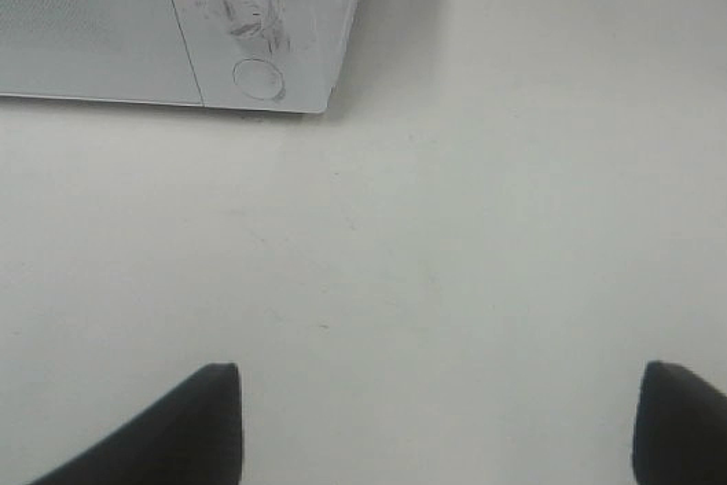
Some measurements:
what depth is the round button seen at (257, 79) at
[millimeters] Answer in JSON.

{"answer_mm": 498}

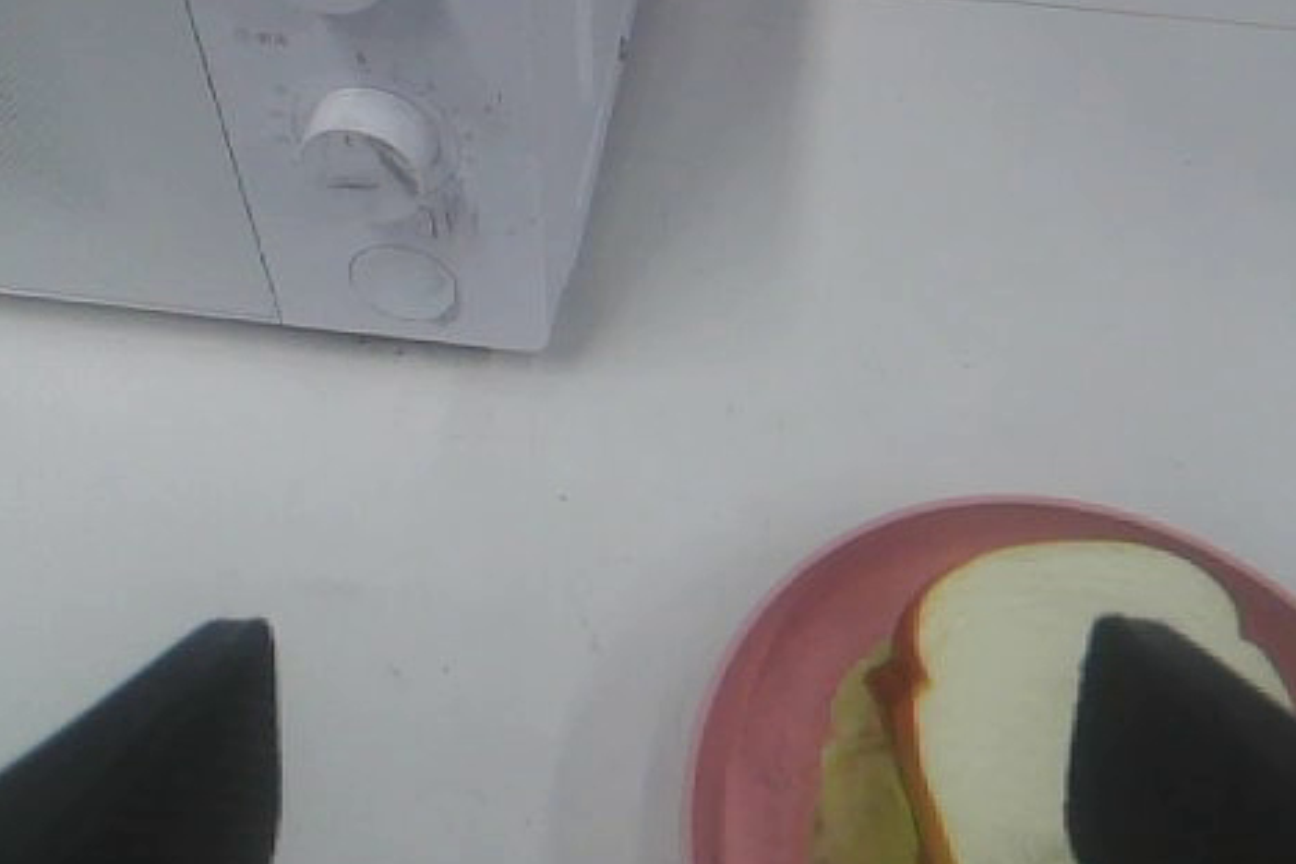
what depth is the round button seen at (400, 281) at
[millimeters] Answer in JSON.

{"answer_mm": 449}

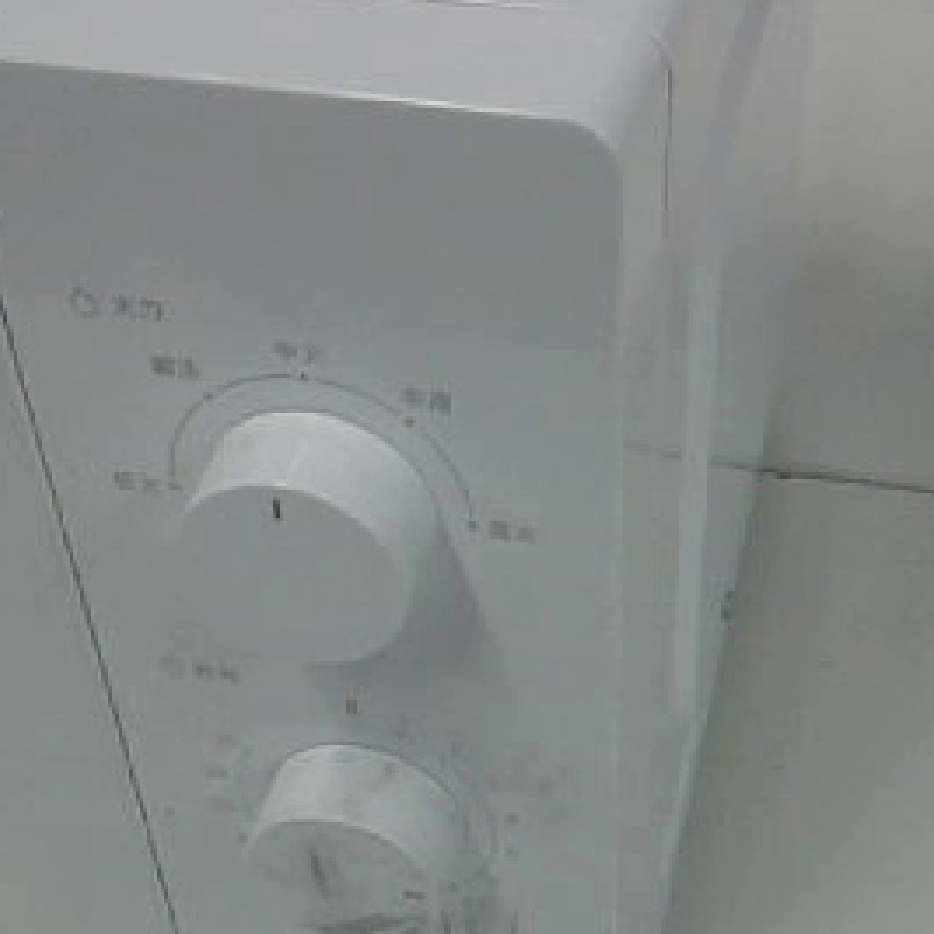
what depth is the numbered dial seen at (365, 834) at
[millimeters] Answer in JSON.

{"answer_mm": 302}

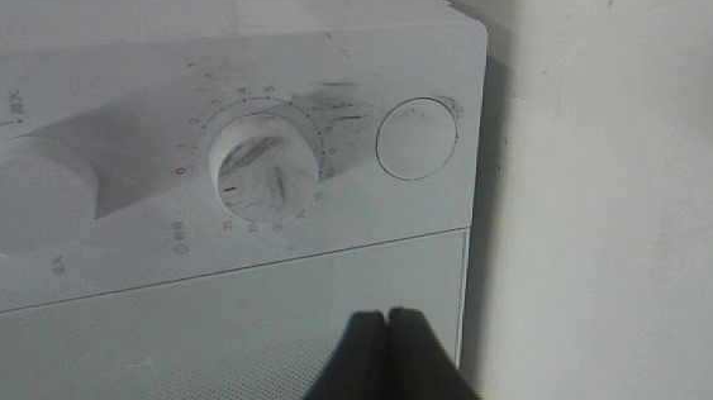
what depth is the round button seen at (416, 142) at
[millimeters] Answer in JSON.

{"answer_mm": 256}

